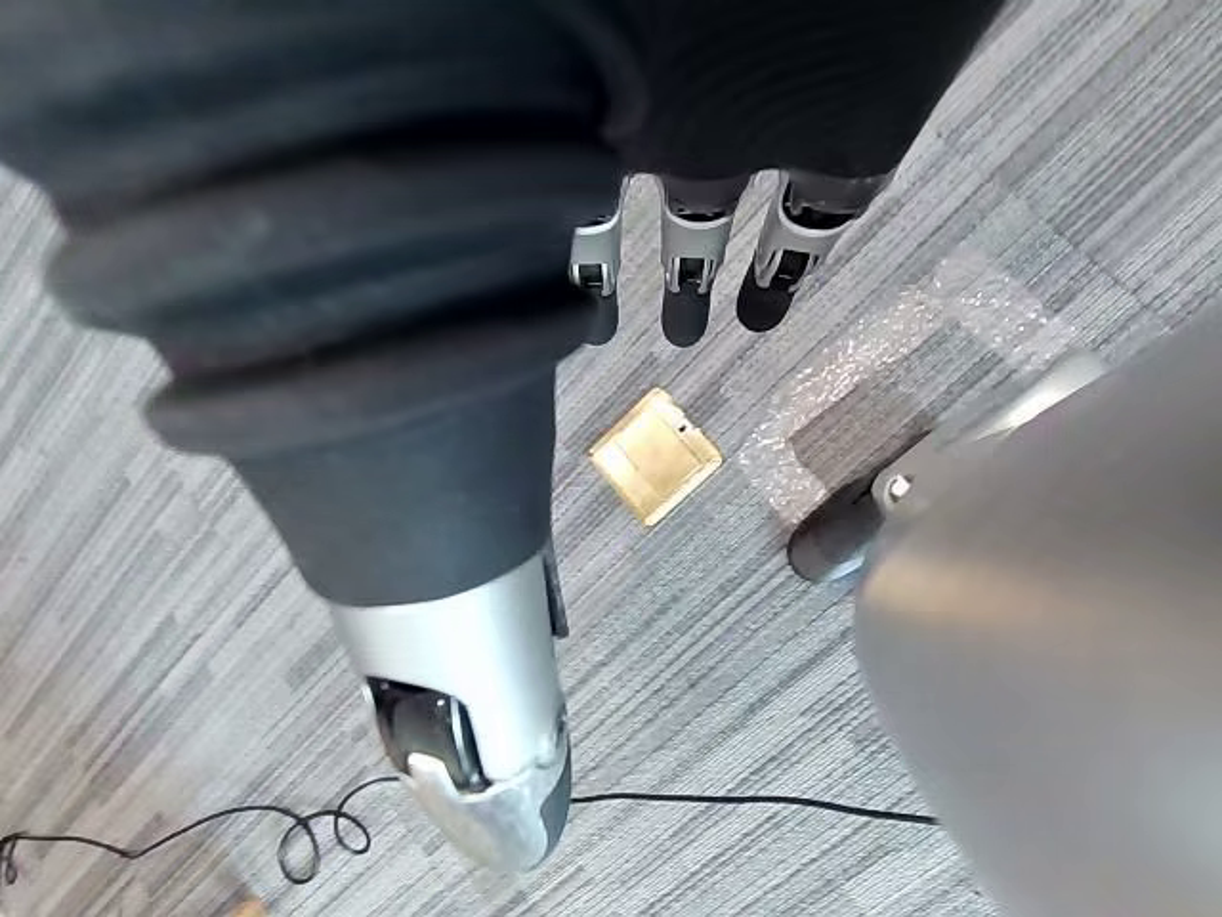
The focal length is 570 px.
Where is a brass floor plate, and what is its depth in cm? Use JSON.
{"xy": [655, 453], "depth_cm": 61.4}
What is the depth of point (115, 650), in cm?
87.3
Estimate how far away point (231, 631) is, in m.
0.791
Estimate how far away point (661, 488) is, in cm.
61.3
